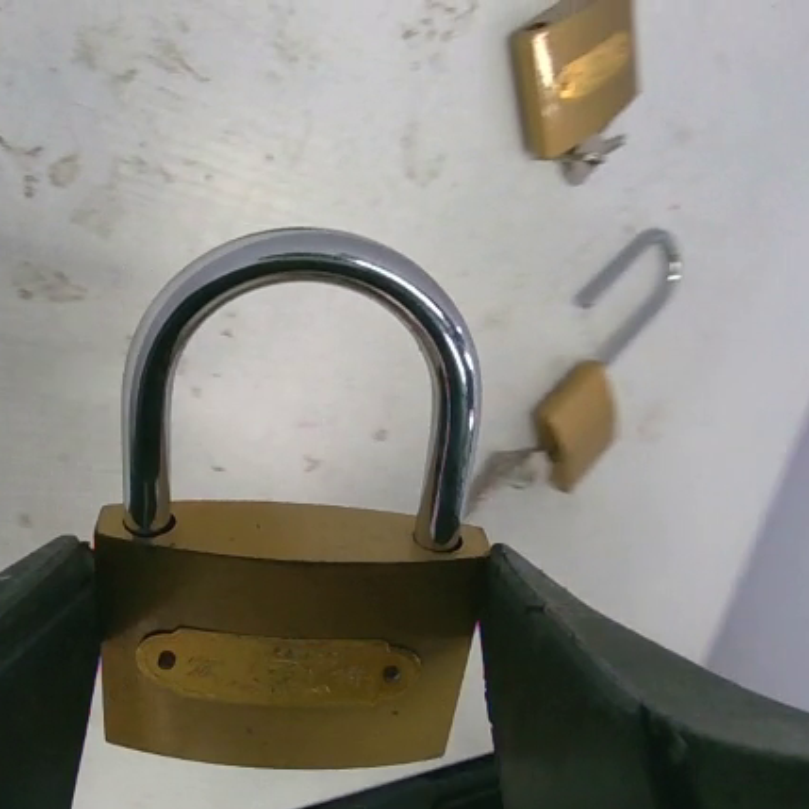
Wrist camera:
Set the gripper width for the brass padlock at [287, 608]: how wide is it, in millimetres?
59 mm
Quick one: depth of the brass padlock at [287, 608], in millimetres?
140 mm
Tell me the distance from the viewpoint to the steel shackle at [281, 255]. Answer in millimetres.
128 mm
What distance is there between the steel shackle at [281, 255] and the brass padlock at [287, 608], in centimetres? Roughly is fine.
6 cm
